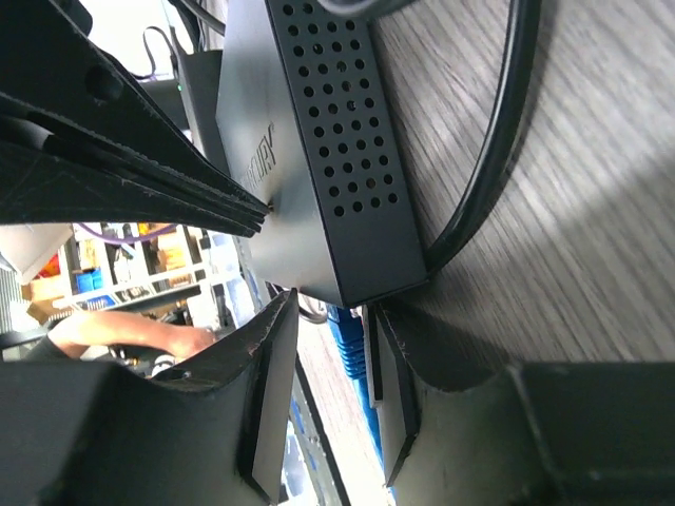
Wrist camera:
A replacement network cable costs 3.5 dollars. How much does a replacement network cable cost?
A replacement network cable costs 3.5 dollars.
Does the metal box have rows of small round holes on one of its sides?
Yes, it does
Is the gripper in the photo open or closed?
Slightly open
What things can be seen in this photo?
A dark metal box with holes, black gripper parts, black and blue cables, a wood-grain surface, a person's arm, and cluttered shelves in the background.
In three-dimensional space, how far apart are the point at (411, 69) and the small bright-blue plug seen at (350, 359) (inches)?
3.8
